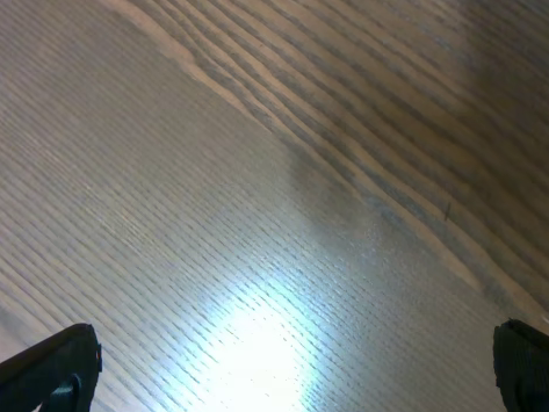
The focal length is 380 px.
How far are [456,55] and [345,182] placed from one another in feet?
0.291

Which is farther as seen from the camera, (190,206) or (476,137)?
(190,206)

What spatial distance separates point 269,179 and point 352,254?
0.061 m

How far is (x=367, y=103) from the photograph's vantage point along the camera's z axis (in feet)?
0.652

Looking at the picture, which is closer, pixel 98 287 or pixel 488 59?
pixel 488 59

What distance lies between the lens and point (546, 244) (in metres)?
0.181

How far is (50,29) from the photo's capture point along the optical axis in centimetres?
23.6

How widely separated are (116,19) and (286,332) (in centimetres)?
20.5

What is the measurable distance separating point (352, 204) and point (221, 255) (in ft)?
0.259

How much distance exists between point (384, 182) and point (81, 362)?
0.158 metres

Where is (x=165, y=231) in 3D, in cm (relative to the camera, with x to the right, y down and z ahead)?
(-6.2, 1.5, 22.4)

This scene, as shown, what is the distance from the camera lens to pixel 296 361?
0.209 meters

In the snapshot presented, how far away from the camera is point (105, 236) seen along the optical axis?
0.231 meters

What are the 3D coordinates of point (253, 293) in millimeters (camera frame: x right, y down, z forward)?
(-11, 49, 214)

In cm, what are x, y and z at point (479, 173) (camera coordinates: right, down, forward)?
(10.8, -1.7, 18.7)

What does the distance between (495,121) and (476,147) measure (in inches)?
0.66

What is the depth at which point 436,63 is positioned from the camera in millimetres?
191

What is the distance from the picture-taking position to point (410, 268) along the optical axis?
19.6 centimetres

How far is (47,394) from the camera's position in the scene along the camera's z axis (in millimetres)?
79

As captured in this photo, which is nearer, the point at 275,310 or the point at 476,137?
the point at 476,137

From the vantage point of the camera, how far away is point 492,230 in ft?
0.612
